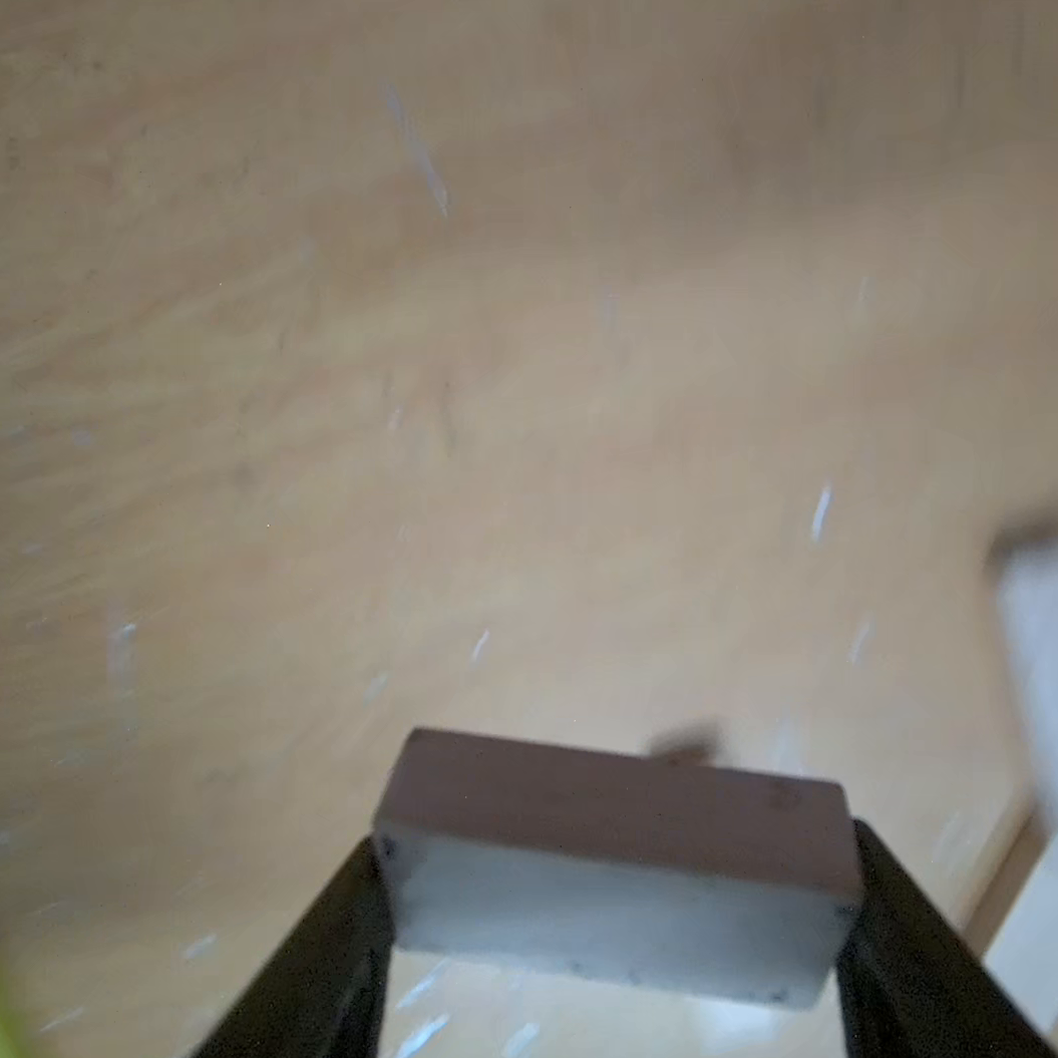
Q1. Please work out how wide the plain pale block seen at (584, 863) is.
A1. approx. 3 centimetres

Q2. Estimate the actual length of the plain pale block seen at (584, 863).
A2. approx. 6 centimetres

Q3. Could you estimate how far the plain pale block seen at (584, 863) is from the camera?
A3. approx. 8 centimetres

